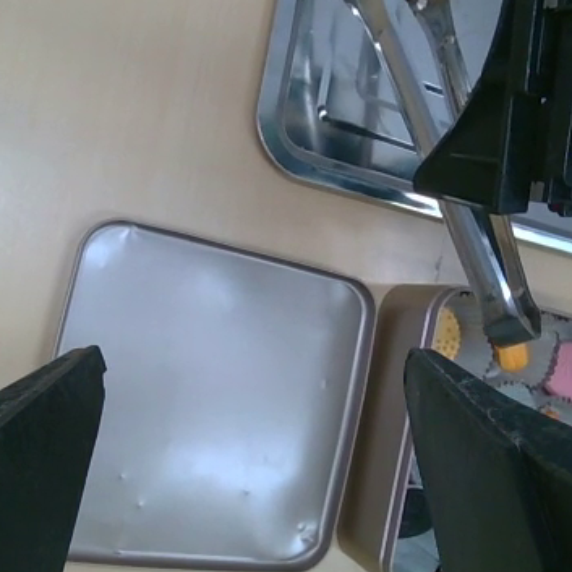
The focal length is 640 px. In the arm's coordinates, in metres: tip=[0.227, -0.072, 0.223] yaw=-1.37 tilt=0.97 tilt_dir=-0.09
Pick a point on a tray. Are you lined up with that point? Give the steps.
Tray: pixel (323, 104)
Spot straight below the gripper: (118, 331)
Error right in the image ≈ 0.125 m
Error up in the image ≈ 0.138 m
Image right, in the arm's axes = (cos(yaw), sin(yaw)) = (cos(-1.37), sin(-1.37)) = (0.199, -0.980)
Image up, in the arm's axes = (-sin(yaw), cos(yaw)) = (0.980, 0.199)
Move = error right · image right + error up · image up = 0.125 · (0.199, -0.980) + 0.138 · (0.980, 0.199) = (0.160, -0.095) m
Target = tip + move = (0.227, -0.072) + (0.160, -0.095) = (0.387, -0.167) m
Length of the move = √(0.160² + (-0.095)²) = 0.186 m
Lined up (within 0.02 m)? 0.186 ≥ 0.02, so no
